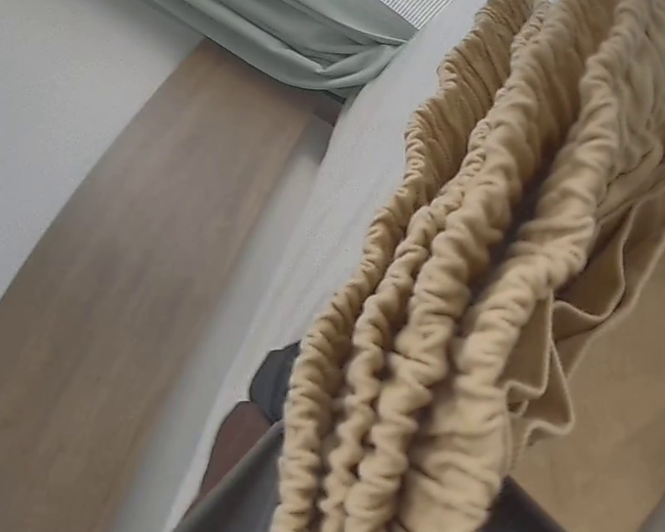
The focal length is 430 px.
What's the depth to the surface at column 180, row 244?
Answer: 96.7 cm
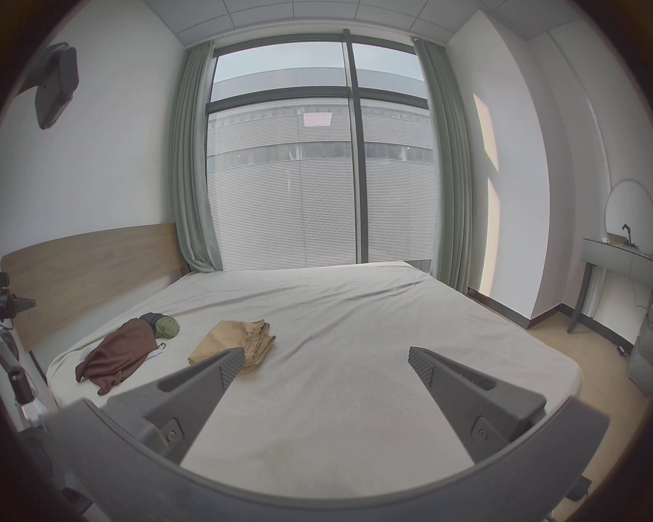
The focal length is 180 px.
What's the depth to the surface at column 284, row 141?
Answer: 136.9 cm
